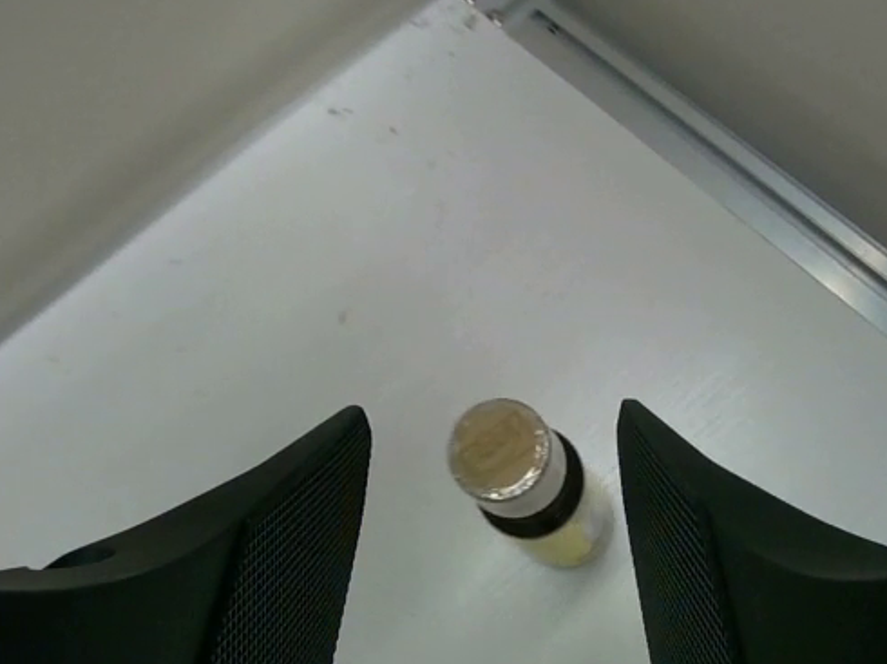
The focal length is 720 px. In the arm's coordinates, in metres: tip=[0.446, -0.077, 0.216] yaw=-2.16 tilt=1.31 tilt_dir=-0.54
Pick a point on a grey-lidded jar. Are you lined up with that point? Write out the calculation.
Grey-lidded jar: at (525, 476)
Spot straight below the gripper: (530, 465)
Gap right in the picture ~ -0.001 m
Gap up in the picture ~ -0.002 m
Picture right, in the arm's axes = (cos(yaw), sin(yaw)) = (cos(-2.16), sin(-2.16)) = (-0.556, -0.831)
Picture up, in the arm's axes = (-sin(yaw), cos(yaw)) = (0.831, -0.556)
Move = gap right * picture right + gap up * picture up = -0.001 * (-0.556, -0.831) + (-0.002) * (0.831, -0.556) = (-0.001, 0.002) m
New position = tip + move = (0.446, -0.077) + (-0.001, 0.002) = (0.445, -0.075) m
Distance to move = sqrt((-0.001)**2 + 0.002**2) = 0.002 m
Lined up (within 0.02 m)? 0.002 < 0.02, so yes
